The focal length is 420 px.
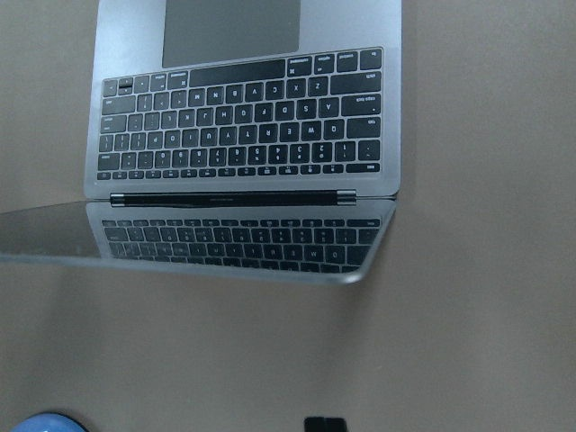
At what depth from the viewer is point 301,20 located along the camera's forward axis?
357 mm

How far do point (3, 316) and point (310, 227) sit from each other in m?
0.387

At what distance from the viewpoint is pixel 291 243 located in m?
0.211

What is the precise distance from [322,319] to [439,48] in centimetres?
23.4

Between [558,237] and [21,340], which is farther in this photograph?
[21,340]

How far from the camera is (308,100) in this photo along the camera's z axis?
1.139ft

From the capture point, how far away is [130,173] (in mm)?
396

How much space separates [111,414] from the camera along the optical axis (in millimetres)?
389

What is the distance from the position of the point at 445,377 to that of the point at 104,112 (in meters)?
0.386

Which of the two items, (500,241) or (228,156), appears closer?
(500,241)

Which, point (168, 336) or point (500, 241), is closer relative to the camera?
point (500, 241)

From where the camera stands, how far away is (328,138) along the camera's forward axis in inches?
13.35

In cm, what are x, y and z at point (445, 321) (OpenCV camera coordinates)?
(11.5, 7.9, 30.7)

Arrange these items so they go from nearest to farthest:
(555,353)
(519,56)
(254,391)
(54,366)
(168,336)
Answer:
(555,353) < (519,56) < (254,391) < (168,336) < (54,366)

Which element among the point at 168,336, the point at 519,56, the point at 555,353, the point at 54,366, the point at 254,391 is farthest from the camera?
the point at 54,366

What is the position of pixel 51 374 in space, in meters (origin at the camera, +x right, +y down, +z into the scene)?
(-0.238, 0.161, 0.416)

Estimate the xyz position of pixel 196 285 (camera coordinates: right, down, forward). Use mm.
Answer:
(-83, 64, 374)

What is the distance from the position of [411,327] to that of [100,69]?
382 mm

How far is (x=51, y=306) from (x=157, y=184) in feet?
0.573

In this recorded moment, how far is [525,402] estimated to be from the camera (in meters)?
0.286

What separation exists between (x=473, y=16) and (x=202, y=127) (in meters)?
0.239

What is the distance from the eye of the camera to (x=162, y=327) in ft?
1.250

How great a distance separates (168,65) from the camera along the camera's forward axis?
0.394m
